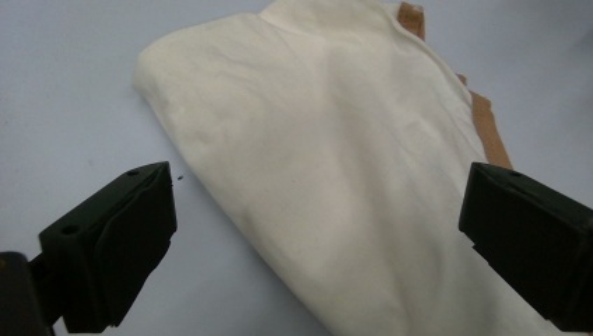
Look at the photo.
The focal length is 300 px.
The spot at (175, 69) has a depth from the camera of 154 mm.
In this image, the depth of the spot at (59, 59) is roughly 169 mm.
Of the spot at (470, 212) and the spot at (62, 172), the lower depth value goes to the spot at (470, 212).
